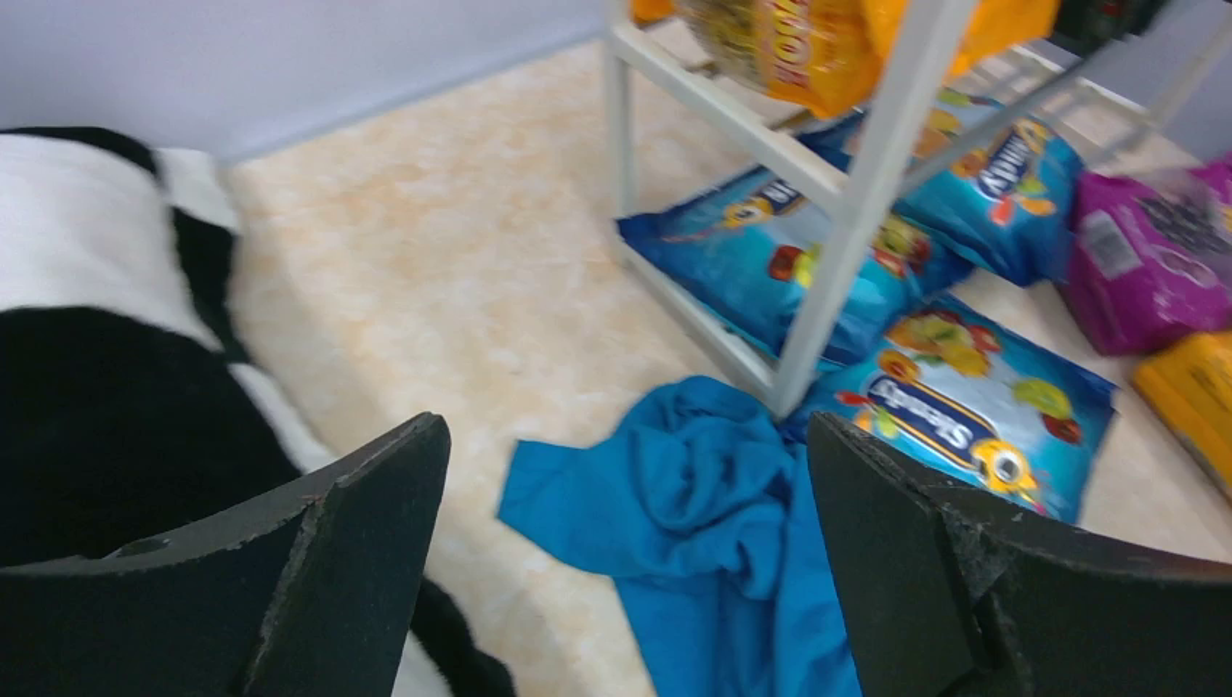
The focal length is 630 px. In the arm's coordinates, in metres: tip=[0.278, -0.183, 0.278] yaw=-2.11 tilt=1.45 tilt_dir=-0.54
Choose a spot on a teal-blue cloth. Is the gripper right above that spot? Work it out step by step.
Teal-blue cloth: pixel (669, 508)
Spot straight below the gripper: (621, 624)
Offset right in the picture ≈ 0.026 m
Offset up in the picture ≈ 0.053 m
Picture right, in the arm's axes = (cos(yaw), sin(yaw)) = (cos(-2.11), sin(-2.11)) = (-0.513, -0.858)
Picture up, in the arm's axes = (-sin(yaw), cos(yaw)) = (0.858, -0.513)
Move = offset right × picture right + offset up × picture up = 0.026 × (-0.513, -0.858) + 0.053 × (0.858, -0.513) = (0.032, -0.049) m
Goal = tip + move = (0.278, -0.183) + (0.032, -0.049) = (0.310, -0.232) m
Distance to move = √(0.032² + (-0.049)²) = 0.059 m
Lined up (within 0.02 m)? 0.059 ≥ 0.02, so no
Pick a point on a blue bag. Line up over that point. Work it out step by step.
Blue bag: pixel (732, 243)
Spot straight below the gripper: (621, 624)
Offset right in the picture ≈ 0.072 m
Offset up in the picture ≈ 0.220 m
Picture right, in the arm's axes = (cos(yaw), sin(yaw)) = (cos(-2.11), sin(-2.11)) = (-0.513, -0.858)
Picture up, in the arm's axes = (-sin(yaw), cos(yaw)) = (0.858, -0.513)
Move = offset right × picture right + offset up × picture up = 0.072 × (-0.513, -0.858) + 0.220 × (0.858, -0.513) = (0.152, -0.175) m
Goal = tip + move = (0.278, -0.183) + (0.152, -0.175) = (0.430, -0.358) m
Distance to move = √(0.152² + (-0.175)²) = 0.232 m
Lined up before moving (within 0.02 m)? 0.232 ≥ 0.02, so no
